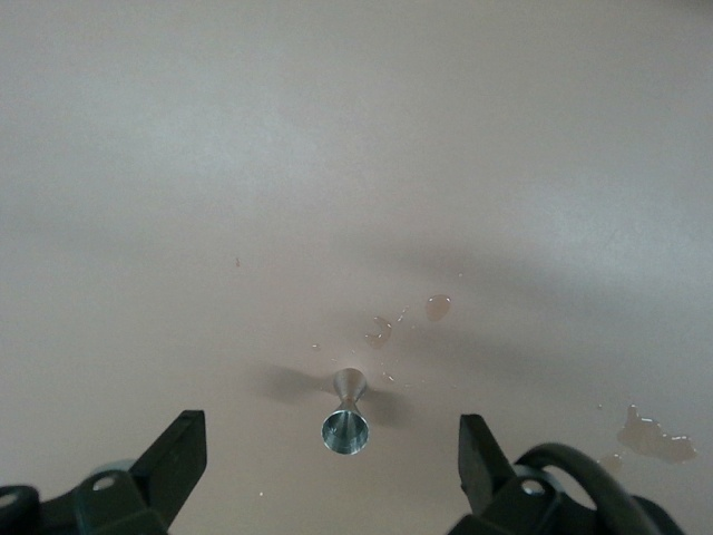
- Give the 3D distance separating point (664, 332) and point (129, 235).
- Roughly 66.0 centimetres in a straight line.
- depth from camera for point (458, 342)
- The camera is 53.1 centimetres from point (458, 342).
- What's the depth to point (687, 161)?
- About 49.3 centimetres from the camera.
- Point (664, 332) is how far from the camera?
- Point (664, 332) sits about 52.8 centimetres away.
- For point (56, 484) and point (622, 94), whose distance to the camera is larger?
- Probably point (56, 484).
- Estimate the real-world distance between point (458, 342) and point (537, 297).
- Looks like 11.0 centimetres.
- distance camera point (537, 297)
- It's roughly 52.1 centimetres from the lens.
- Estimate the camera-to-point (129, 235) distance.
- Roughly 51.1 centimetres.
